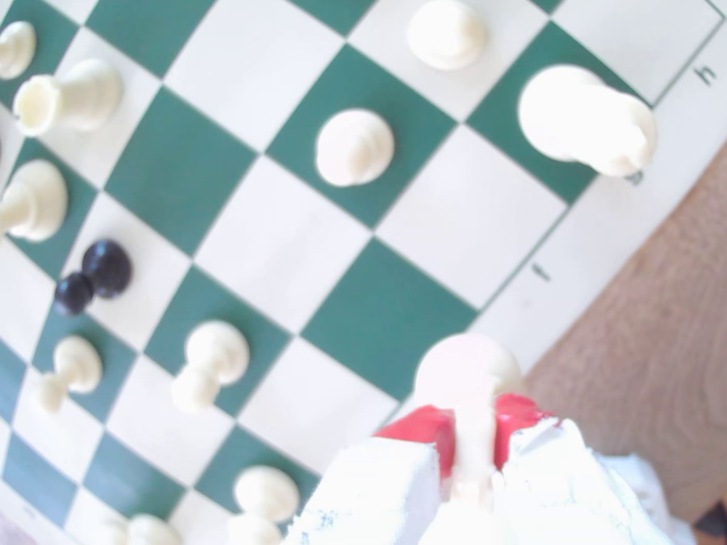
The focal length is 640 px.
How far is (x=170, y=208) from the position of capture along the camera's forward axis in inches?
6.87

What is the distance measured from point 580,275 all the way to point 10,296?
0.188m

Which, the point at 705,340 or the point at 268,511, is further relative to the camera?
the point at 268,511

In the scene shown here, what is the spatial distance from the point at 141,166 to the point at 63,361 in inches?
2.74

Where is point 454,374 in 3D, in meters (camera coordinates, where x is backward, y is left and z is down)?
(-0.125, -0.018, 0.020)

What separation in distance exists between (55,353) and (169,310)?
50 millimetres

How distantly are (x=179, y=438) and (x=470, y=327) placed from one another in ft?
0.336

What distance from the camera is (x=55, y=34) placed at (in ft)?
0.528

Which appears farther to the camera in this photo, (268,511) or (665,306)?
(268,511)

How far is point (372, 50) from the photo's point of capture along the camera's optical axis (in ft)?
0.512

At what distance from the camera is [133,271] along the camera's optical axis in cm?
18.1

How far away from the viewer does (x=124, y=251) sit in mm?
178

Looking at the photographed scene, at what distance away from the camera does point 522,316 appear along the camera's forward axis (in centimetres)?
17.4

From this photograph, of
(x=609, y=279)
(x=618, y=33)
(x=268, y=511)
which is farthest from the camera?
(x=268, y=511)

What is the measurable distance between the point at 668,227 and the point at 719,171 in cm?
2.3

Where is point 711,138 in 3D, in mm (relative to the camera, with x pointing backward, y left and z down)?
(-152, -95, -38)

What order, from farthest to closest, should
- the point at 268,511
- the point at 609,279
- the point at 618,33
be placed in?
the point at 268,511 > the point at 609,279 > the point at 618,33

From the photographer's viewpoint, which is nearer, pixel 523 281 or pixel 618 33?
pixel 618 33

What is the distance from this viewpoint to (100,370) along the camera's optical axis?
191 mm

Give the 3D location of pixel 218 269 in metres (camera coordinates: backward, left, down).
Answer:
(-0.179, 0.042, -0.001)

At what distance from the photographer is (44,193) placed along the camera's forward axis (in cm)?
16.7

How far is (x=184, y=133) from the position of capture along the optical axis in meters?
0.168

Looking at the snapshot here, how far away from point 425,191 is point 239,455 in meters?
0.103
